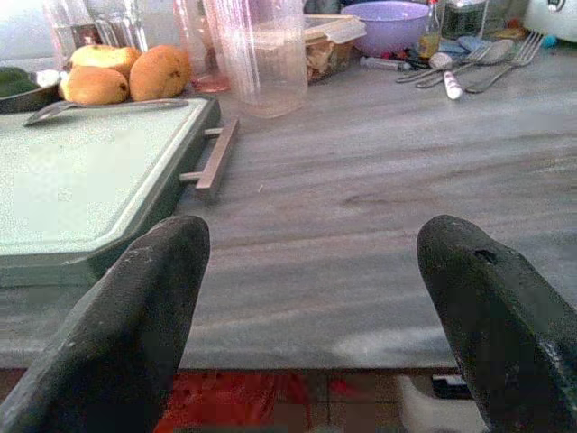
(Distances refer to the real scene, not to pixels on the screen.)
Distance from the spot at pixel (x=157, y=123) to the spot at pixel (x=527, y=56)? Around 471 mm.
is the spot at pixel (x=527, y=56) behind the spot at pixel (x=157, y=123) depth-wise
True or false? True.
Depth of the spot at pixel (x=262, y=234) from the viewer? About 236 mm.
